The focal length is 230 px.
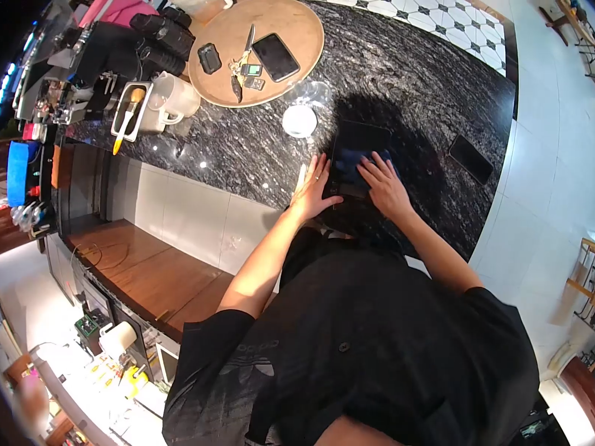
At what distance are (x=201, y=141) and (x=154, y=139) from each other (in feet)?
0.715

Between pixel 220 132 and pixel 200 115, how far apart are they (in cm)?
9.7

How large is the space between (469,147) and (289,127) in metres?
0.914

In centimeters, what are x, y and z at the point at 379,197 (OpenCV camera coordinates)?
(17.2, -5.5, 46.0)

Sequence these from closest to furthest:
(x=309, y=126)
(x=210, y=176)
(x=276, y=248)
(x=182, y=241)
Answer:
(x=276, y=248) < (x=309, y=126) < (x=210, y=176) < (x=182, y=241)

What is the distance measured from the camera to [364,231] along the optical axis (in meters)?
0.570

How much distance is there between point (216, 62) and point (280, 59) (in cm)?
18.4

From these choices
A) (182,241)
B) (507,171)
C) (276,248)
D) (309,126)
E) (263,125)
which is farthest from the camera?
(182,241)

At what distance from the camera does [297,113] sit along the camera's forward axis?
47.3 cm

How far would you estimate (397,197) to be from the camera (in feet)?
1.472

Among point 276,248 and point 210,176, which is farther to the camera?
point 210,176

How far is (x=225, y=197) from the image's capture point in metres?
1.561

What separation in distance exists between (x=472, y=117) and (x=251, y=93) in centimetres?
61.3

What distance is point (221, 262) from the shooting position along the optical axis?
1.682m

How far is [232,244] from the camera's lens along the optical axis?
64.42 inches

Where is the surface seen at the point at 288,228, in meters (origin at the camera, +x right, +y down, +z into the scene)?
(-0.019, 0.012, 0.471)

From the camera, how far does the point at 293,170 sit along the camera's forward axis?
568 millimetres

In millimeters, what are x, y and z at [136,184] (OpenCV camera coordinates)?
(-1513, -366, 1721)

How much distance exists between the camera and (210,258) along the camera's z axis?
1.686 m

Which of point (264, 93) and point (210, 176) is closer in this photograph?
point (264, 93)

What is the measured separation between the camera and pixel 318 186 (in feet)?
1.734

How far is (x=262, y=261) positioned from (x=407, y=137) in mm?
452

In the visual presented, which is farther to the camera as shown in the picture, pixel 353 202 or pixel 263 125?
pixel 353 202
